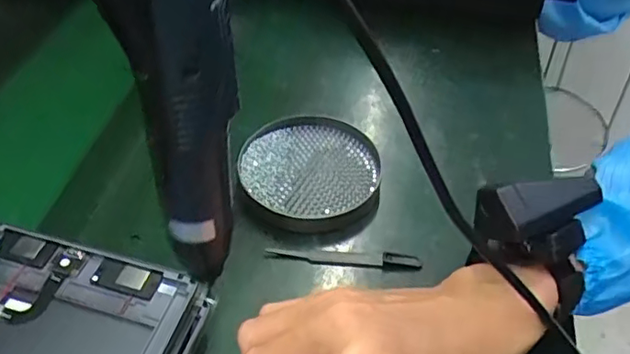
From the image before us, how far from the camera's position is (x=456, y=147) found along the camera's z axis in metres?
0.53

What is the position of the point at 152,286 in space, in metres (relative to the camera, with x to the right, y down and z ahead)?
(-0.096, 0.065, 0.338)

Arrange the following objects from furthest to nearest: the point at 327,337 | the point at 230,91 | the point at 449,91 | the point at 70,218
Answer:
1. the point at 449,91
2. the point at 70,218
3. the point at 327,337
4. the point at 230,91

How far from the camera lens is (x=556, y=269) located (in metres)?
0.31

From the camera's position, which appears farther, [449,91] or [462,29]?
[462,29]

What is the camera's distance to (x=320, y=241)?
43.4 cm

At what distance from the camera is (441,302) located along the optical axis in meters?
0.30

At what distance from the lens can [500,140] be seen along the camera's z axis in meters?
0.52

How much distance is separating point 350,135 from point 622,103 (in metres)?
1.91

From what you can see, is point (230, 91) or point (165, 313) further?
point (165, 313)

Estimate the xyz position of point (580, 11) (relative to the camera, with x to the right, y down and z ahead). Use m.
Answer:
(0.541, -0.337, 1.157)

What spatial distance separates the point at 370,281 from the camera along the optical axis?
0.41 metres

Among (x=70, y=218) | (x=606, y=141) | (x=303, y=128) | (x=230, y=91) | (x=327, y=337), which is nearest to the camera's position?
(x=230, y=91)

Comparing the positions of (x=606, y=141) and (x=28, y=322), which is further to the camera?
(x=606, y=141)

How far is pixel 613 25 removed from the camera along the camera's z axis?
1360 mm

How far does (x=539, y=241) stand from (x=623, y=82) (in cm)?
204.1

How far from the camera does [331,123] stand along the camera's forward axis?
1.622ft

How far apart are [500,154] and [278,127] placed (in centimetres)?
20.2

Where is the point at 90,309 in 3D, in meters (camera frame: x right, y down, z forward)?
(-0.129, 0.077, 0.328)

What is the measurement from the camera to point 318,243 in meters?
0.43

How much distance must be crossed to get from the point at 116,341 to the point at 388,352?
0.15m

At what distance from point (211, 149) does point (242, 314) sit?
0.601ft

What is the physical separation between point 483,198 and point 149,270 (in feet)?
0.65
